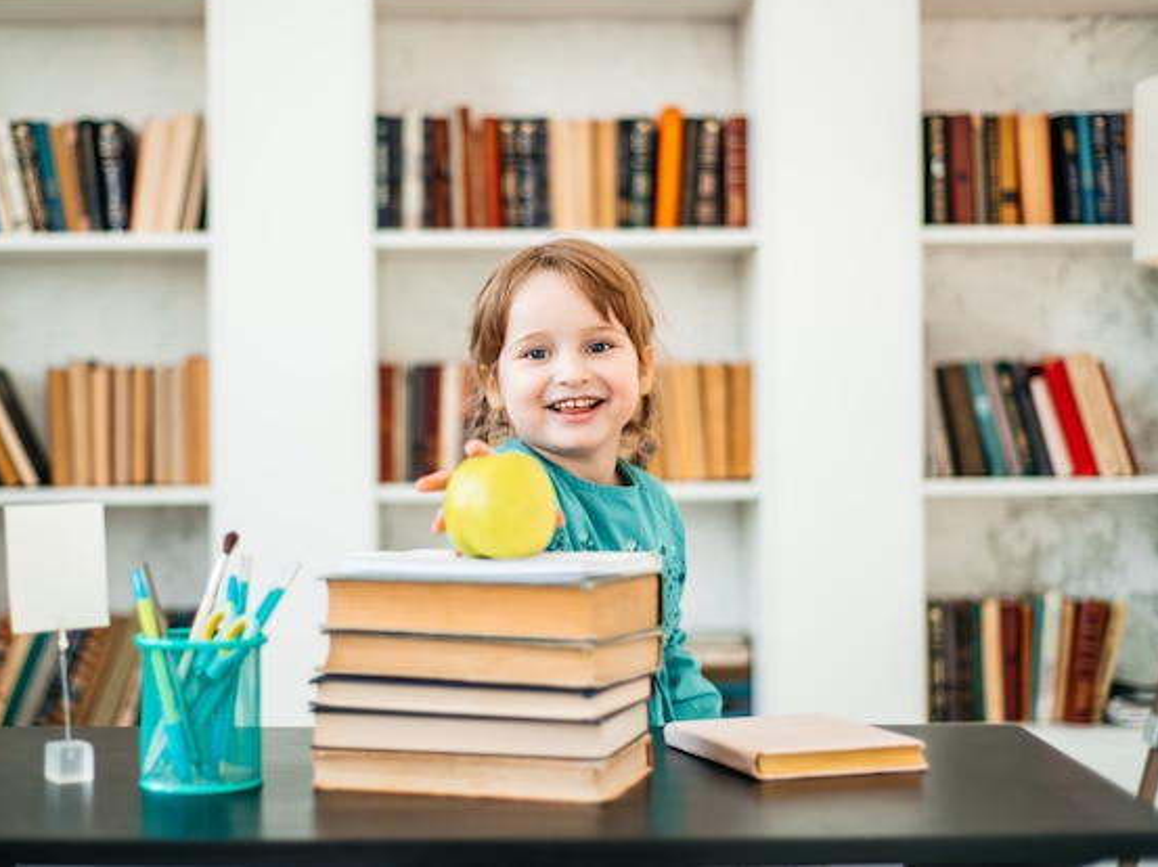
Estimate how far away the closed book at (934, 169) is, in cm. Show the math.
Edges: (936, 114), (937, 224)
True size ≈ 22.9 cm
Apparent size = √((937 - 936)² + (224 - 114)²) = 110 px
Focal length ≈ 1520 px
Distance = focal length × true size / apparent size = 1520 × 22.9 / 110 = 316.4 cm
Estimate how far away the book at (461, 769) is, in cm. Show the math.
Edges: (311, 782), (652, 767)
True size ≈ 24.3 cm
Apparent size = √((652 - 311)² + (782 - 767)²) = 341 px
Distance = focal length × true size / apparent size = 1520 × 24.3 / 341 = 108.3 cm
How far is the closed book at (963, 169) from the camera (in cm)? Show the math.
Edges: (959, 114), (963, 223)
True size ≈ 22.8 cm
Apparent size = √((963 - 959)² + (223 - 114)²) = 109 px
Distance = focal length × true size / apparent size = 1520 × 22.8 / 109 = 317.9 cm
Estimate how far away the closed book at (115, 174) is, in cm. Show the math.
Edges: (115, 119), (115, 230)
True size ≈ 22.9 cm
Apparent size = 230 - 119 = 111 px
Distance = focal length × true size / apparent size = 1520 × 22.9 / 111 = 313.6 cm
